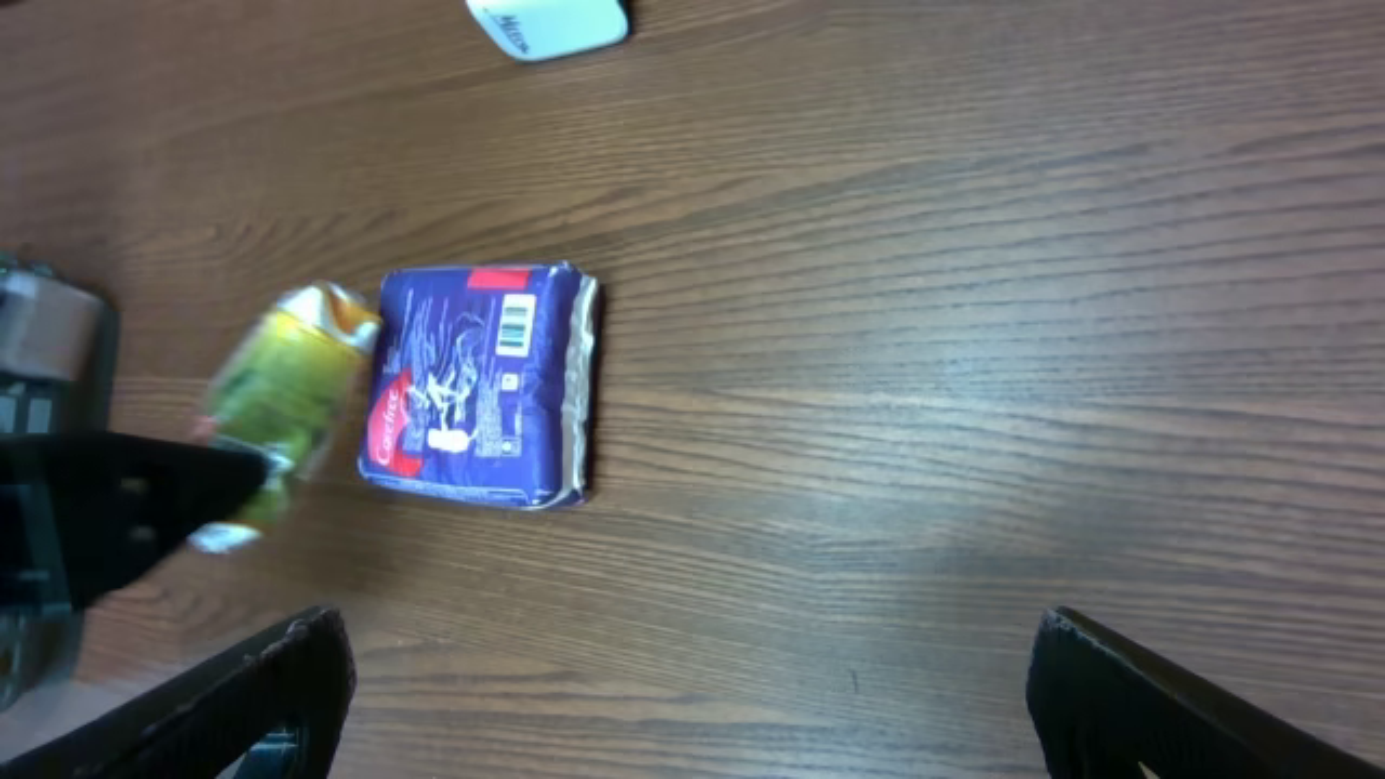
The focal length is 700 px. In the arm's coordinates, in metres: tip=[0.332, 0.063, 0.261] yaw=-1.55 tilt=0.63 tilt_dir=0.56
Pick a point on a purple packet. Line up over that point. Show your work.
Purple packet: pixel (487, 332)
Where the gripper would land: (879, 511)
Gap right in the image: about -0.195 m
Gap up in the image: about 0.091 m
Image right, in the arm's axes = (cos(yaw), sin(yaw)) = (cos(-1.55), sin(-1.55)) = (0.021, -1.000)
Image up, in the arm's axes = (-sin(yaw), cos(yaw)) = (1.000, 0.021)
Move = gap right * image right + gap up * image up = -0.195 * (0.021, -1.000) + 0.091 * (1.000, 0.021) = (0.087, 0.197) m
Goal = tip + move = (0.332, 0.063) + (0.087, 0.197) = (0.419, 0.260) m
Distance to move = sqrt(0.087^2 + 0.197^2) = 0.215 m
Lined up before the move (within 0.02 m)? 0.215 >= 0.02, so no
